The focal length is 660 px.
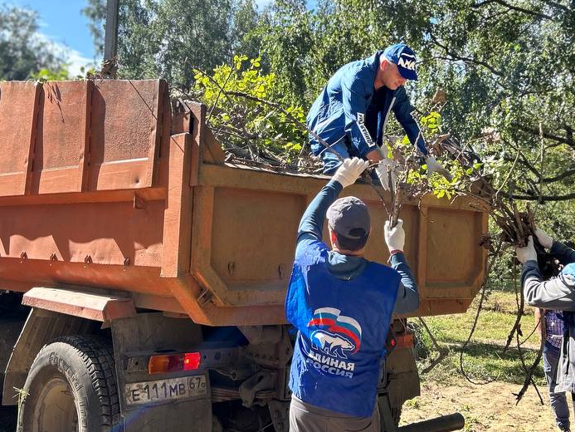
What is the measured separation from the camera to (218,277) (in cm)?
341

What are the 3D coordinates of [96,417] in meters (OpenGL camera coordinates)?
(-1.02, -1.07, -3.79)

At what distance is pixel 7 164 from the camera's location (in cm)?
480

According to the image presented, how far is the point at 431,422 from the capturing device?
4471 millimetres

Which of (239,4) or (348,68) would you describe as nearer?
(348,68)

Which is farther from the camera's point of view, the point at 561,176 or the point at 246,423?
the point at 561,176

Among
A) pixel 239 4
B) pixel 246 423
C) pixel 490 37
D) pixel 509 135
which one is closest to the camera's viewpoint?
pixel 246 423

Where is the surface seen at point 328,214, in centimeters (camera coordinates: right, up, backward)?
(18, 1, -277)

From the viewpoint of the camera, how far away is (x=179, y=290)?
337 centimetres

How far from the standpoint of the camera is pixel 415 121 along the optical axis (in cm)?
467

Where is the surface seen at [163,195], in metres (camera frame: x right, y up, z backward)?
(-0.63, 0.11, -3.49)

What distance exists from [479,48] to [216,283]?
9.78m

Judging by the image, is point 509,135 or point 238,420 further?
point 509,135

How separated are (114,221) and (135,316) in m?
0.55

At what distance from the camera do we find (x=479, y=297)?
524 centimetres

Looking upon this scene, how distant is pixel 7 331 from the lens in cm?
536

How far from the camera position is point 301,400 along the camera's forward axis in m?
2.78

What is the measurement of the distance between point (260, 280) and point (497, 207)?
145 centimetres

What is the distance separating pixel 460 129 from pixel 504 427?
5.28m

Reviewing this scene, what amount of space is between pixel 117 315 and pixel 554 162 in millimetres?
15025

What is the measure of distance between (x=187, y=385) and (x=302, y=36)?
10.8m

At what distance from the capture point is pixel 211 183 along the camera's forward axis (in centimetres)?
336

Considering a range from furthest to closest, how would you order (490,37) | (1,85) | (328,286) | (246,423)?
(490,37)
(1,85)
(246,423)
(328,286)
